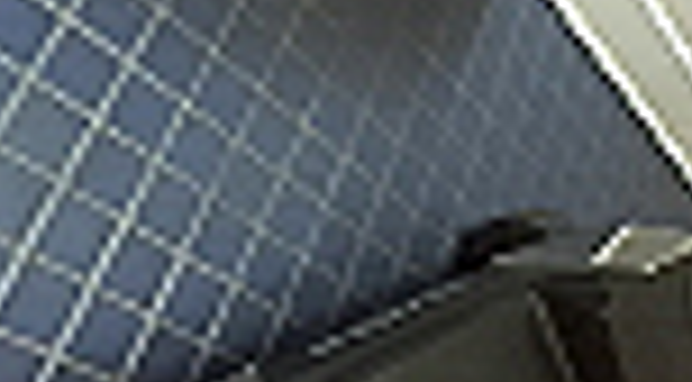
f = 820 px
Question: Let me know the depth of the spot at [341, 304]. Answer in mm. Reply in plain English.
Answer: From the viewpoint of this photo, the spot at [341, 304] is 740 mm away.

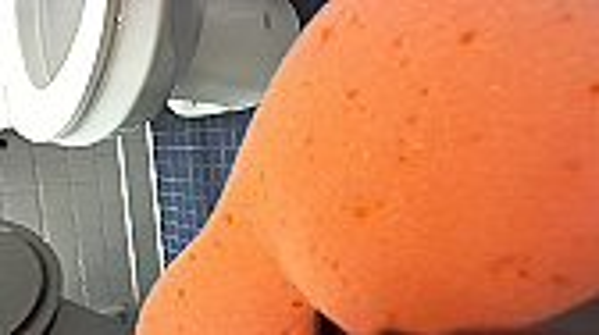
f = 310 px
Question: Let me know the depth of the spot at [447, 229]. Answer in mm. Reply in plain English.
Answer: From the viewpoint of this photo, the spot at [447, 229] is 61 mm away.

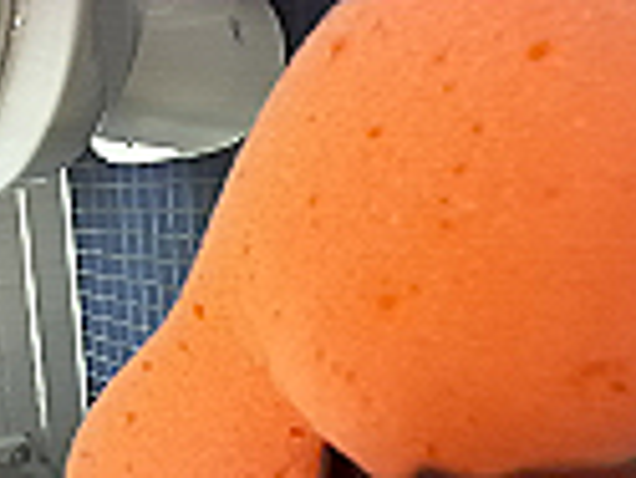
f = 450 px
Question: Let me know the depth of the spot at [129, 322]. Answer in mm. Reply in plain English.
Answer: From the viewpoint of this photo, the spot at [129, 322] is 1004 mm away.

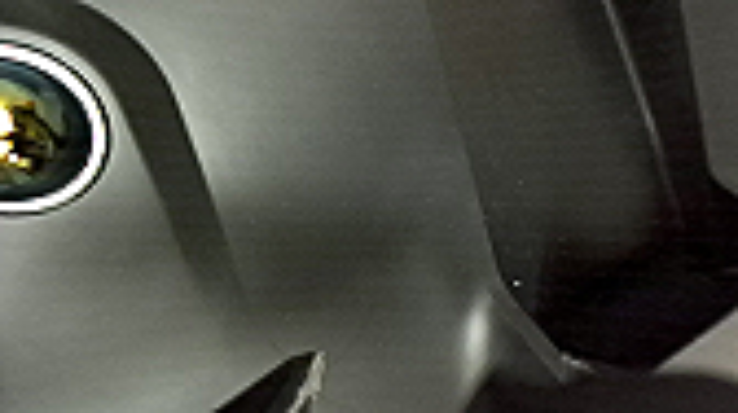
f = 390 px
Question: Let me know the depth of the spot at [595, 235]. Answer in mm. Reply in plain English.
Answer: From the viewpoint of this photo, the spot at [595, 235] is 274 mm away.

